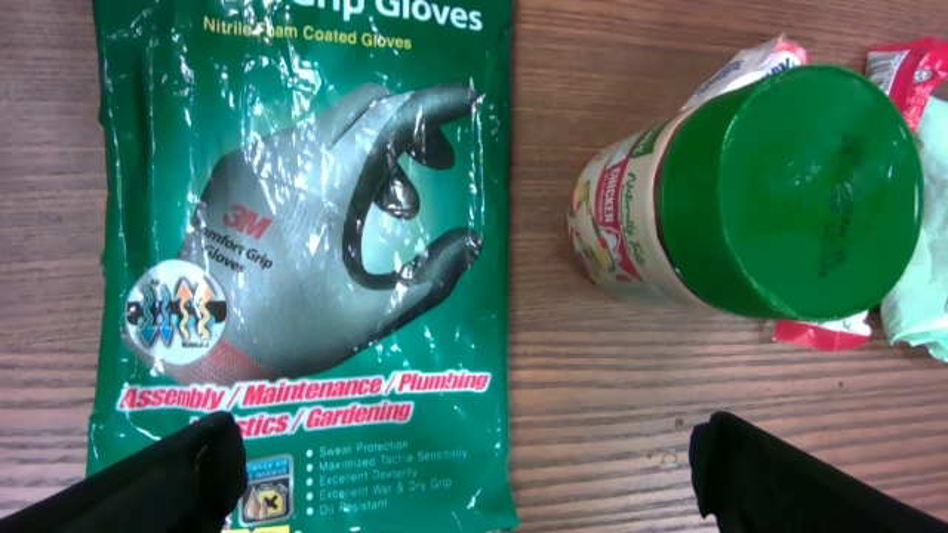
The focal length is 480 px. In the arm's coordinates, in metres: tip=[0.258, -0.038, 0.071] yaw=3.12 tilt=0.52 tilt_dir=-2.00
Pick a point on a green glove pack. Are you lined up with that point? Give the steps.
Green glove pack: at (304, 117)
Going straight down, the gripper lands at: (424, 368)
Offset right in the image ≈ -0.041 m
Offset up in the image ≈ 0.083 m
Image right, in the arm's axes = (cos(yaw), sin(yaw)) = (cos(3.12), sin(3.12)) = (-1.000, 0.022)
Image up, in the arm's axes = (-sin(yaw), cos(yaw)) = (-0.022, -1.000)
Move = offset right * image right + offset up * image up = -0.041 * (-1.000, 0.022) + 0.083 * (-0.022, -1.000) = (0.039, -0.084) m
Target = tip + move = (0.258, -0.038) + (0.039, -0.084) = (0.297, -0.122) m
Distance to move = sqrt(0.039^2 + (-0.084)^2) = 0.093 m
Lined up (within 0.02 m)? 0.093 >= 0.02, so no
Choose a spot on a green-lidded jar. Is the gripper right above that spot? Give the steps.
Green-lidded jar: at (762, 212)
Going straight down, the gripper lands at: (424, 368)
Offset right in the image ≈ 0.074 m
Offset up in the image ≈ 0.049 m
Image right, in the arm's axes = (cos(yaw), sin(yaw)) = (cos(3.12), sin(3.12)) = (-1.000, 0.022)
Image up, in the arm's axes = (-sin(yaw), cos(yaw)) = (-0.022, -1.000)
Move = offset right * image right + offset up * image up = 0.074 * (-1.000, 0.022) + 0.049 * (-0.022, -1.000) = (-0.075, -0.047) m
Target = tip + move = (0.258, -0.038) + (-0.075, -0.047) = (0.183, -0.085) m
Distance to move = sqrt((-0.075)^2 + (-0.047)^2) = 0.089 m
Lined up (within 0.02 m)? 0.089 >= 0.02, so no
